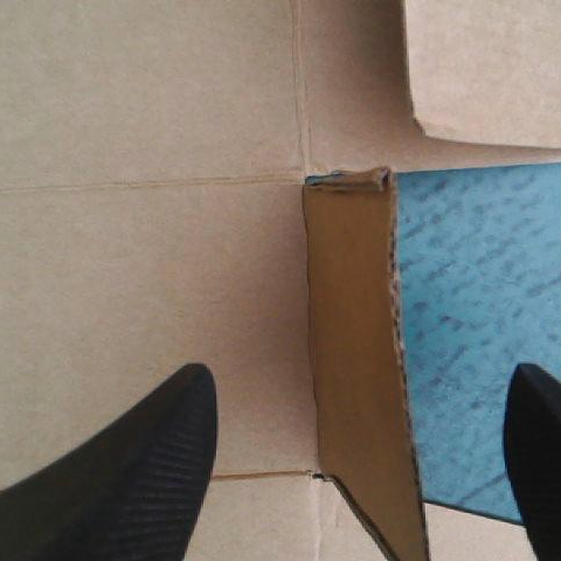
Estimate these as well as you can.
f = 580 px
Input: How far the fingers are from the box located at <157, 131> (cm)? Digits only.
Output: 11.9
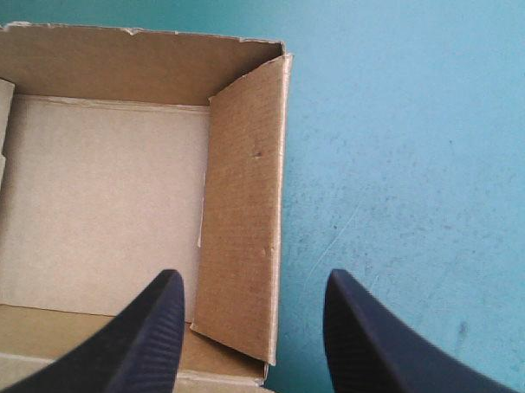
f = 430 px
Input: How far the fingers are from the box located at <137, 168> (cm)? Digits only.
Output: 21.9
